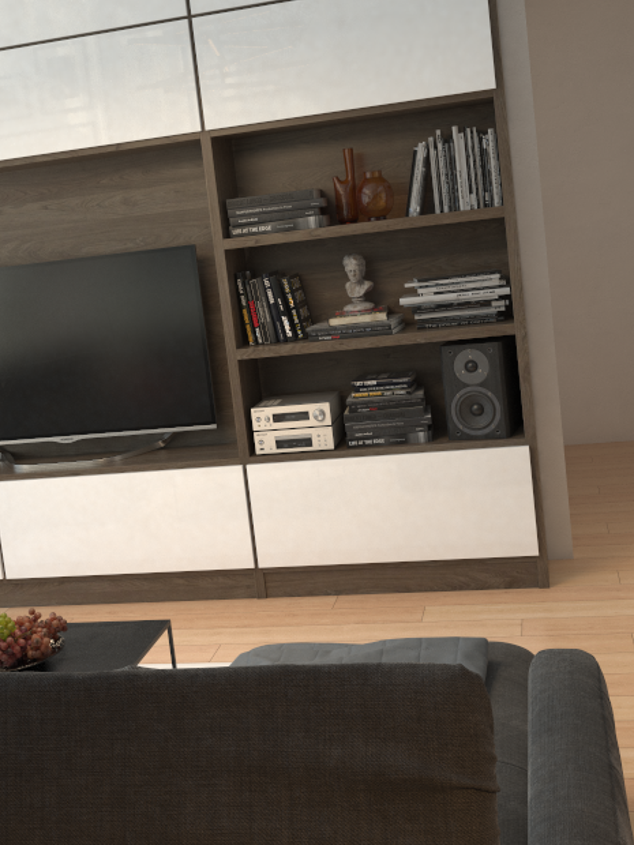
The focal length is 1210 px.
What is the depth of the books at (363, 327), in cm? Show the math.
Endpoints: (308, 336), (406, 321)
Actual span ≈ 35.2 cm
Span in pixels = sqrt((406 - 308)^2 + (336 - 321)^2) = 99 px
Depth = focal length * actual span / span in pixels = 1210 * 35.2 / 99 = 430.2 cm
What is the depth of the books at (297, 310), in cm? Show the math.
Endpoints: (288, 274), (306, 338)
Actual span ≈ 24.7 cm
Span in pixels = sqrt((306 - 288)^2 + (338 - 274)^2) = 66 px
Depth = focal length * actual span / span in pixels = 1210 * 24.7 / 66 = 452.8 cm
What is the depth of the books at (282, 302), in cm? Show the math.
Endpoints: (275, 272), (291, 340)
Actual span ≈ 25.4 cm
Span in pixels = sqrt((291 - 275)^2 + (340 - 272)^2) = 70 px
Depth = focal length * actual span / span in pixels = 1210 * 25.4 / 70 = 439.1 cm
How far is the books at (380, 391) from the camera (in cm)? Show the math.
Endpoints: (352, 390), (421, 388)
Actual span ≈ 25.2 cm
Span in pixels = sqrt((421 - 352)^2 + (390 - 388)^2) = 69 px
Depth = focal length * actual span / span in pixels = 1210 * 25.2 / 69 = 441.9 cm
